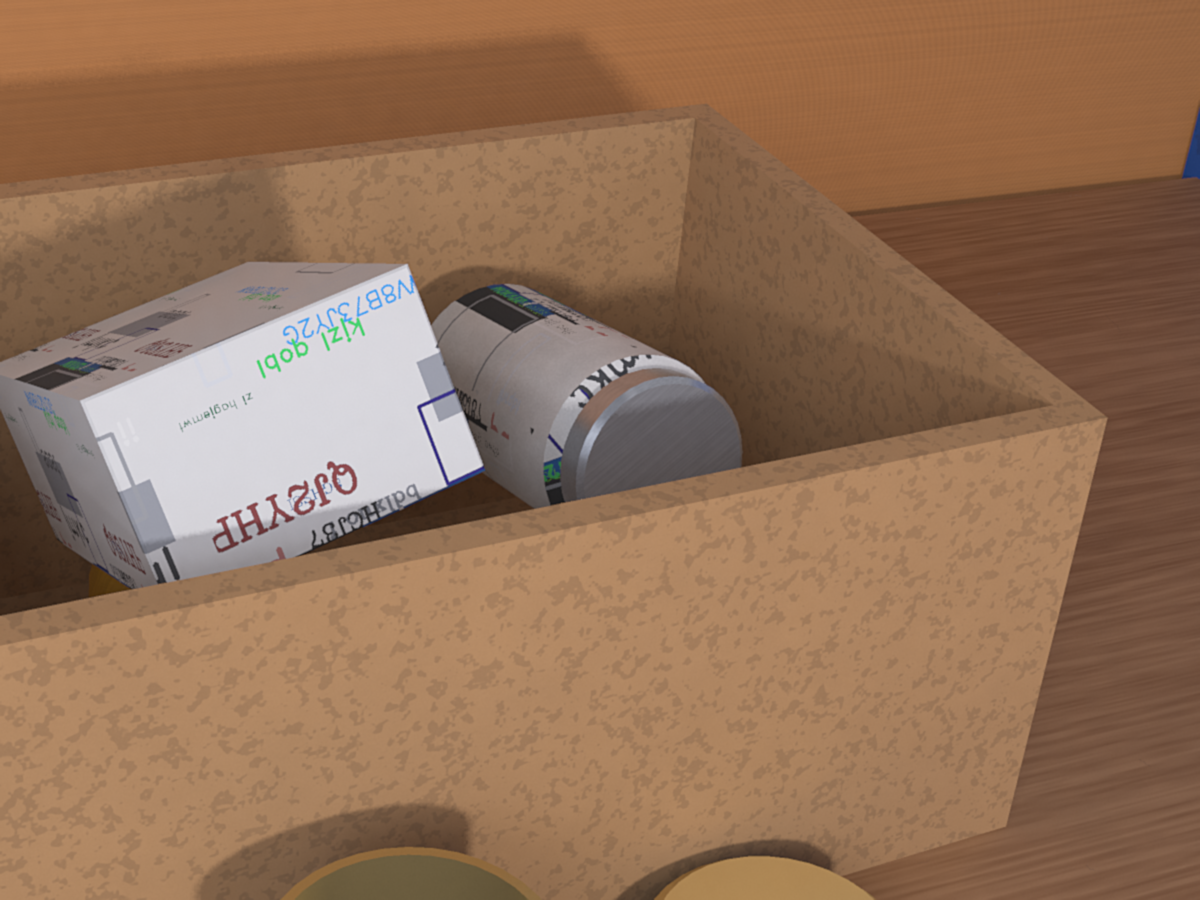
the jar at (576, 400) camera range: 68.8 cm
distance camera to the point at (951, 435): 63.6 cm
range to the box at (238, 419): 57.7 cm
